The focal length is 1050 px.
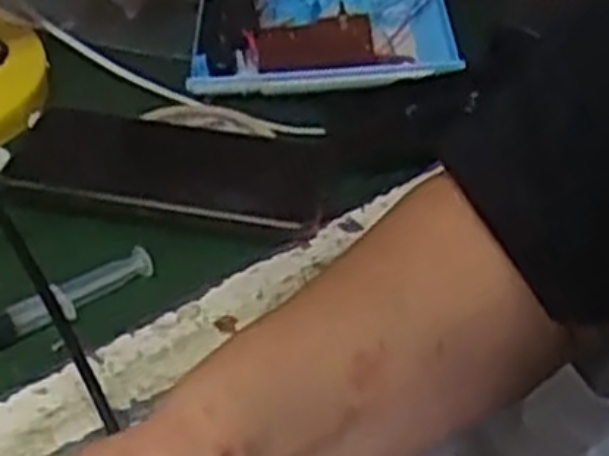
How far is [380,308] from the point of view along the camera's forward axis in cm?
36.7

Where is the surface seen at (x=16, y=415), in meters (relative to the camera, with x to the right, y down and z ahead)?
(-0.117, 0.077, 0.422)

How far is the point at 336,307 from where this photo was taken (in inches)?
14.28

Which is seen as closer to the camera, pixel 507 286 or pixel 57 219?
pixel 507 286

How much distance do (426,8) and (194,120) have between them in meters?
0.183

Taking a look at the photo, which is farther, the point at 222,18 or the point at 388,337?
the point at 222,18

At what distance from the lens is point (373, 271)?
38.2 centimetres

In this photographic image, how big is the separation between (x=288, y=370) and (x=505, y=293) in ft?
0.360

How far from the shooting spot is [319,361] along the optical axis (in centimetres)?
34.1

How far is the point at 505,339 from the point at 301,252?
0.144m

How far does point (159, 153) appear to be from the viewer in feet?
1.951

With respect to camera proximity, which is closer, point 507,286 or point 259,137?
point 507,286

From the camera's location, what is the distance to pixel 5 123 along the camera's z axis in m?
0.613

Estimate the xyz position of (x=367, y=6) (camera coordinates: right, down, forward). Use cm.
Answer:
(4.3, -15.0, 70.7)

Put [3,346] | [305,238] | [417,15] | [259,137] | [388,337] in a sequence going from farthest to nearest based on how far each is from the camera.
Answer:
[417,15] > [259,137] > [305,238] > [3,346] > [388,337]

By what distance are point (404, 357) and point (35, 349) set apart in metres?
0.187

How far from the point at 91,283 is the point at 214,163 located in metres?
0.136

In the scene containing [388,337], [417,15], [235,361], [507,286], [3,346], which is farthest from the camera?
[417,15]

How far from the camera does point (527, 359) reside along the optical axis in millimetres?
415

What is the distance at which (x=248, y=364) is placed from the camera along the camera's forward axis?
32.2 cm

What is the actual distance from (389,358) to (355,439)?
0.103 ft

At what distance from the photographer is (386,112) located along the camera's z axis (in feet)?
2.055

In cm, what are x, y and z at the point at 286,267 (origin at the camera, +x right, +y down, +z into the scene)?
(-0.9, 1.9, 50.9)
